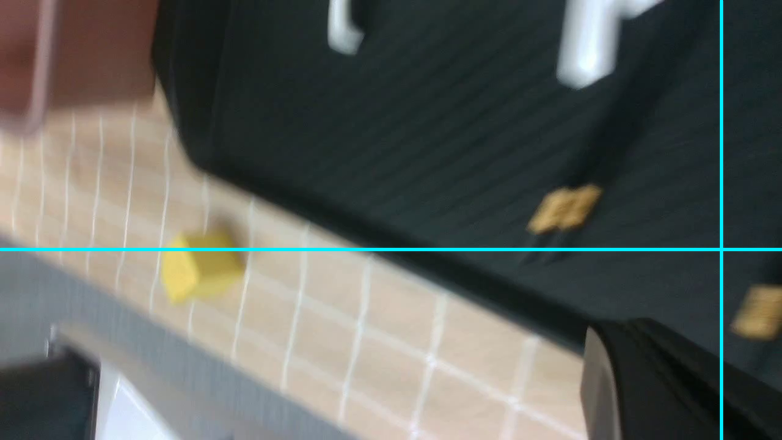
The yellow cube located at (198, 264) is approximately 0.052 m in width.
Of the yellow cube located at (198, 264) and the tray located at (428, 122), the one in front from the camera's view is the tray.
